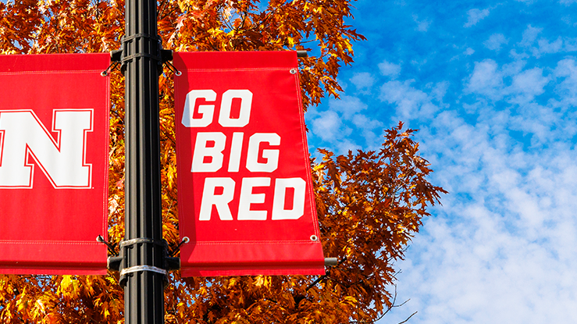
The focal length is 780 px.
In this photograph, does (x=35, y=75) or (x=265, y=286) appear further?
(x=265, y=286)

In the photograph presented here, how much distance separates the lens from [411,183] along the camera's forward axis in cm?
909

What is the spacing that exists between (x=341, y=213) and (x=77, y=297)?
2.85 metres

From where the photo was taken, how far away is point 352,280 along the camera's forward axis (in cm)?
837

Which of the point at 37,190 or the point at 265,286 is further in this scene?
the point at 265,286

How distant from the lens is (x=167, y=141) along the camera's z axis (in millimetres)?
7820

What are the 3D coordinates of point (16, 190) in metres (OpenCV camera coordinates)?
(-1.39, 0.15, 3.87)

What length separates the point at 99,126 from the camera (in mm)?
4063

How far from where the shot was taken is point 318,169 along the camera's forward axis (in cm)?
871

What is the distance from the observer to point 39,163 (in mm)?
3933

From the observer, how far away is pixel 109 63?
422cm

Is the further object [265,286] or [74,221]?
[265,286]

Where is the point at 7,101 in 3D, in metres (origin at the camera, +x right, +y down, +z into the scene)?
(-1.52, -0.32, 4.07)

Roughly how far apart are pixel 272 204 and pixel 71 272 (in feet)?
3.51

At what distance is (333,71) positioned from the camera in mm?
8835

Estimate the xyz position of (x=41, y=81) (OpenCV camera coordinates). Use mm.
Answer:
(-1354, -440, 4141)

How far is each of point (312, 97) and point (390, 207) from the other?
145 cm

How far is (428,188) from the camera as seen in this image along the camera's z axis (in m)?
9.13

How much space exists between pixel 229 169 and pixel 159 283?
28.3 inches

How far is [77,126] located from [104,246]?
672 mm

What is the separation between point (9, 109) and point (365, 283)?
205 inches
